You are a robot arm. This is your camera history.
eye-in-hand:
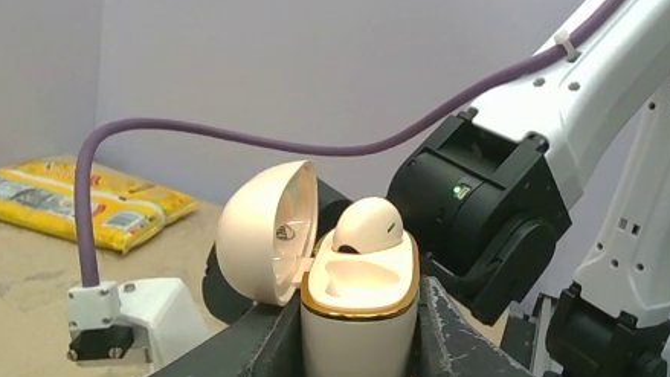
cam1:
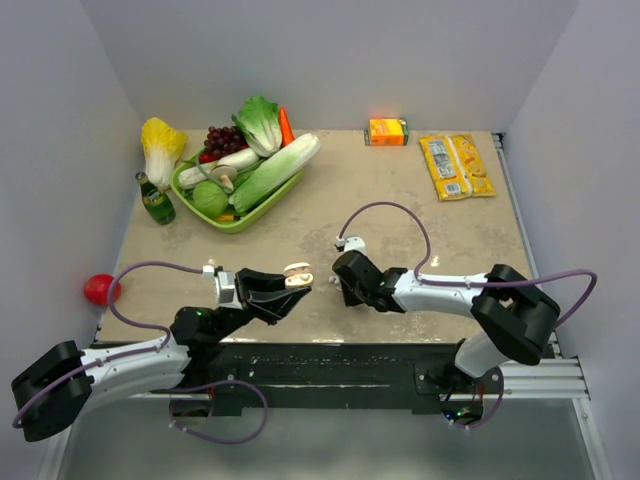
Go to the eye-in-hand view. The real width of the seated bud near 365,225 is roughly 15 mm.
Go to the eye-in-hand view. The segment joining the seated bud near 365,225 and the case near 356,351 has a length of 32 mm.
